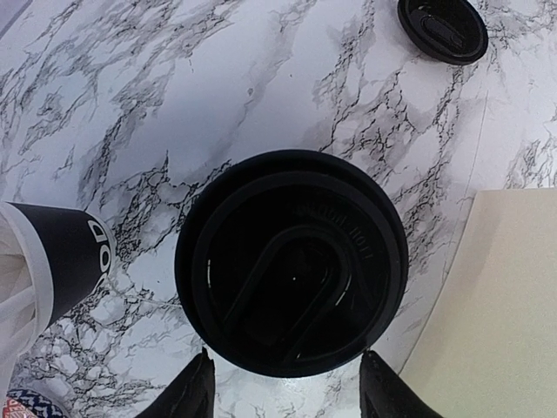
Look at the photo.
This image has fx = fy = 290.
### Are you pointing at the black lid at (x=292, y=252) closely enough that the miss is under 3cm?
no

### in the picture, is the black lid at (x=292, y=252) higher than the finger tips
yes

